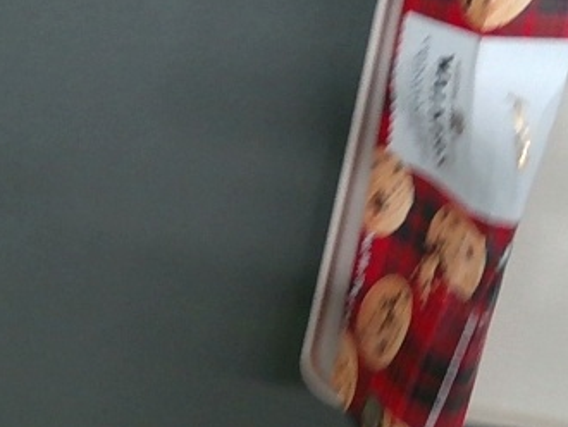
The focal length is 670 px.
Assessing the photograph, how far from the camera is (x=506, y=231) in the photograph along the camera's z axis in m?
0.291

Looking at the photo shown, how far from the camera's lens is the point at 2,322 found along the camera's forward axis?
396 mm

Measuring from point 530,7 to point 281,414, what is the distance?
273mm

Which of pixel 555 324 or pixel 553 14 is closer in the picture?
pixel 553 14

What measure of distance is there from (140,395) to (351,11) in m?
0.261

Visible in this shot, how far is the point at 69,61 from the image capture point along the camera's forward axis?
13.50 inches

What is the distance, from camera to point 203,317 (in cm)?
39.7

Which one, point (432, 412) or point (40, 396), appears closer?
point (432, 412)

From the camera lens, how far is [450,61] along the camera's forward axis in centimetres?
31.2

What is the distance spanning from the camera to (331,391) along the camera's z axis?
0.412m

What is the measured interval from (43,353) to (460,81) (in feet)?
0.946

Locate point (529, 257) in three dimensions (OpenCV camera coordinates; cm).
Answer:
(13.7, 2.5, 38.4)

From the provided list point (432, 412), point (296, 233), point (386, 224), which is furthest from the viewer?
point (296, 233)

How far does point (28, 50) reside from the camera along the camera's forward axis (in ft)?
1.116

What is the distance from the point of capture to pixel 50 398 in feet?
1.365

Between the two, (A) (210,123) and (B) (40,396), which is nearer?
(A) (210,123)

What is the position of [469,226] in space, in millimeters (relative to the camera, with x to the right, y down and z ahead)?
(83, 6, 308)

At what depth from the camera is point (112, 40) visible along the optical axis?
1.115ft

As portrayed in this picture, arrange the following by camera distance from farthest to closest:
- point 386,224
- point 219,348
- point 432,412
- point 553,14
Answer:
1. point 219,348
2. point 386,224
3. point 432,412
4. point 553,14

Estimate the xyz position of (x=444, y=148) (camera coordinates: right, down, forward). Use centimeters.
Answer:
(7.4, -3.0, 31.8)

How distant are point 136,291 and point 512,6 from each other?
9.73 inches

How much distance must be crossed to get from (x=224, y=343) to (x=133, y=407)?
78 mm
